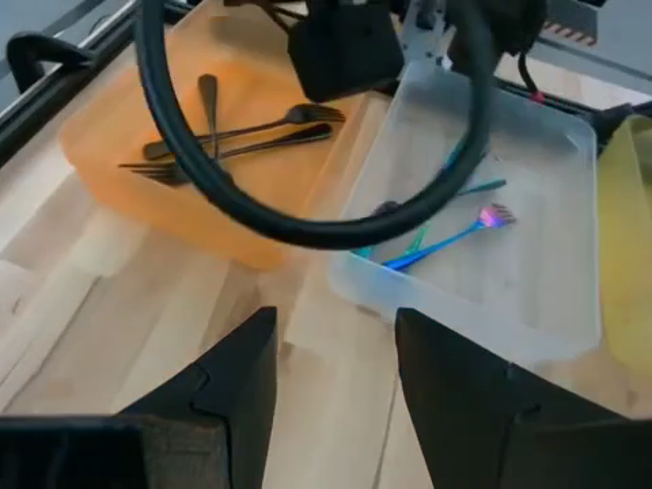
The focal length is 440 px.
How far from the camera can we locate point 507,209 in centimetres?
42.9

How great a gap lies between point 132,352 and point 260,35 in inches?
13.61

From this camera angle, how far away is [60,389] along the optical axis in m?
0.27

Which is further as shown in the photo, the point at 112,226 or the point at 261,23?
the point at 261,23

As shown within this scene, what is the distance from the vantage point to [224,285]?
1.086 feet

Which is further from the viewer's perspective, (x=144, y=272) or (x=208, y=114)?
(x=208, y=114)

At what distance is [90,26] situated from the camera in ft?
6.02

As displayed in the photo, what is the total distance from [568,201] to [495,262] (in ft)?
0.29

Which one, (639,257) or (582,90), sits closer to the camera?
(639,257)

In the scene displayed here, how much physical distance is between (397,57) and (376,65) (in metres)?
0.02

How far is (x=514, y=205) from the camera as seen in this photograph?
0.44 metres

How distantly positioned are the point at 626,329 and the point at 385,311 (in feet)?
0.63

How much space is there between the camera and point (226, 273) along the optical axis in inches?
13.28

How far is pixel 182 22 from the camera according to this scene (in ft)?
1.39

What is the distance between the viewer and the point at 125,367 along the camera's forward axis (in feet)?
0.93

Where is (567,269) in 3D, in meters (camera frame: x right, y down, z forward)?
(0.191, 0.020, 0.361)

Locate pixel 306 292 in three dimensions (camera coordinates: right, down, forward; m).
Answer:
(-0.016, 0.037, 0.342)

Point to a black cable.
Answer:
(269,216)
